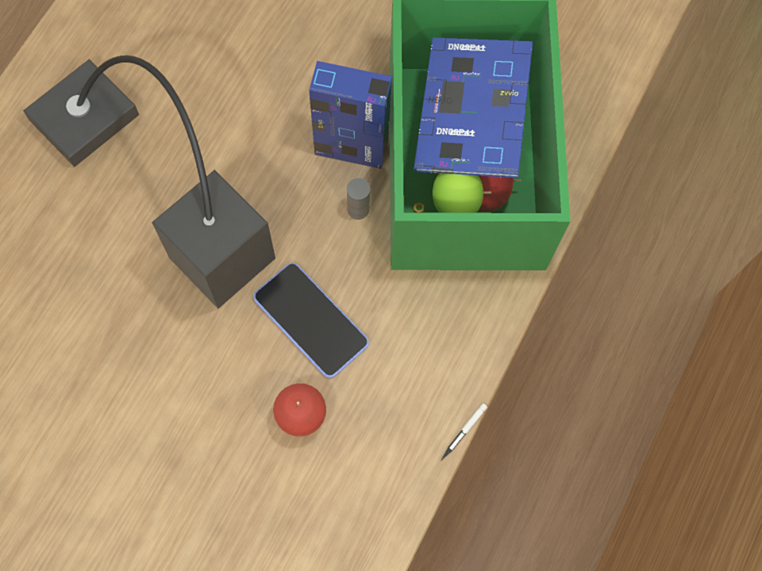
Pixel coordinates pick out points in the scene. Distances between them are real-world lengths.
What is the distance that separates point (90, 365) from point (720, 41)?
1.83m

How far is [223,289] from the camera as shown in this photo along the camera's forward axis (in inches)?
52.42

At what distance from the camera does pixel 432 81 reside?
1.34 m

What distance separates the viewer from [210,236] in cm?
126.6

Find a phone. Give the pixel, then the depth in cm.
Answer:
[311, 319], 136.2 cm

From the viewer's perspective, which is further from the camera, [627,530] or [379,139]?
[627,530]

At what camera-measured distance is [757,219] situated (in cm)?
244.1

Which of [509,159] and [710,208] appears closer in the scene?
[509,159]

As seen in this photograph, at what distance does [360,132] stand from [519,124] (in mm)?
197

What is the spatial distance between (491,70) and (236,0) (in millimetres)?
407

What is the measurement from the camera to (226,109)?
1461mm

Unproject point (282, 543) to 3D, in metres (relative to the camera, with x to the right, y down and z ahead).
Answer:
(-0.116, 0.305, 1.283)

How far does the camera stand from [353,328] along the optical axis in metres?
1.36

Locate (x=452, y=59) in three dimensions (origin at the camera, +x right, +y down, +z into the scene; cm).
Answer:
(8.9, -28.1, 134.6)

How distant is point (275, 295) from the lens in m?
1.37

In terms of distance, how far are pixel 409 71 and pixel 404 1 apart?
0.535ft

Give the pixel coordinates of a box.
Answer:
[350, 113]

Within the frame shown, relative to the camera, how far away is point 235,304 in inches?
54.13
